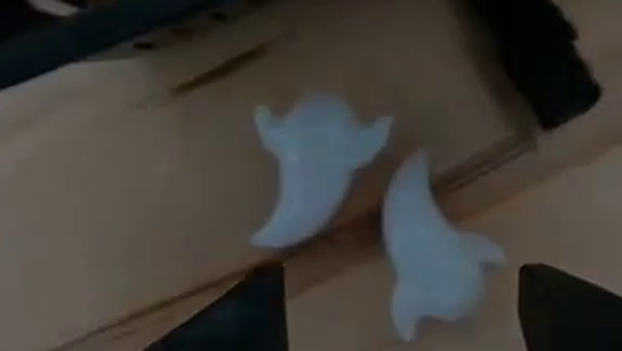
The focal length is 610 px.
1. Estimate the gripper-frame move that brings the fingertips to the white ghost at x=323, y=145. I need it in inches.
left: 0.7, up: 1.0, forward: 0.5
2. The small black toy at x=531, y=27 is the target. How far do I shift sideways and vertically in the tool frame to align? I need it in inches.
right: 0.8, up: 1.8
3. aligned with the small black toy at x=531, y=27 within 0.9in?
No
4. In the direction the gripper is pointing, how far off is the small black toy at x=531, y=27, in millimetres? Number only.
16
